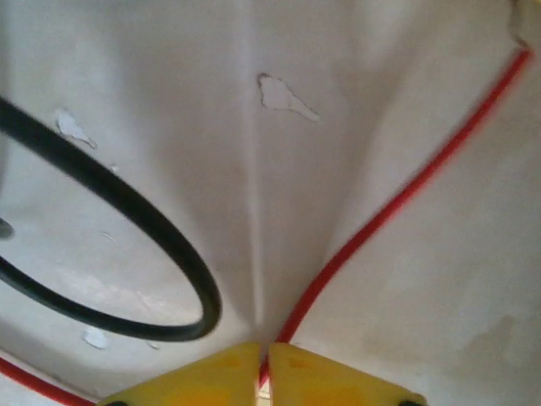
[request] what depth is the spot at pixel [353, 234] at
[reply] 9.0 cm
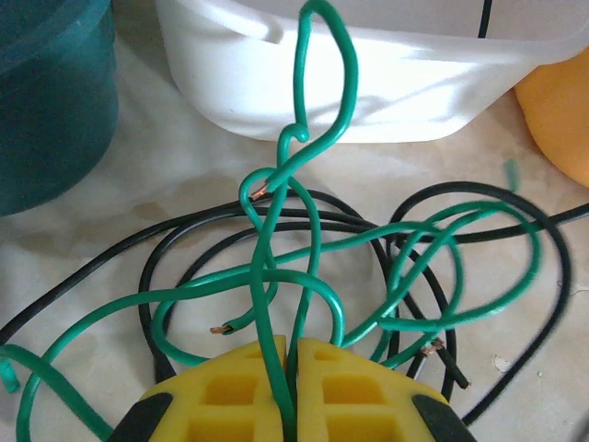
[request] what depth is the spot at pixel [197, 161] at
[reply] 14.1 cm
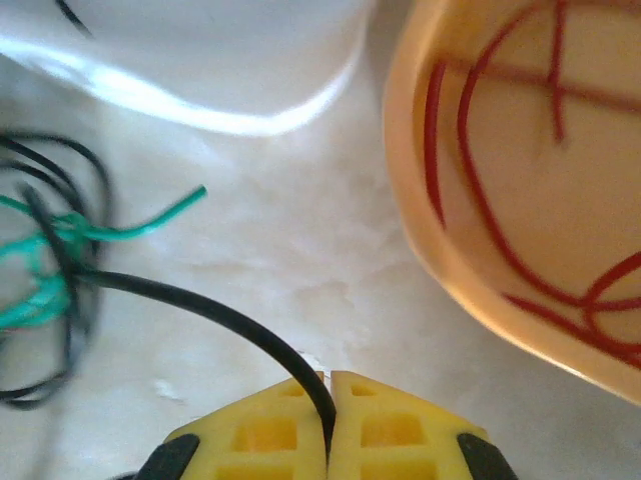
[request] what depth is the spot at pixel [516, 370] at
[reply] 13.3 cm
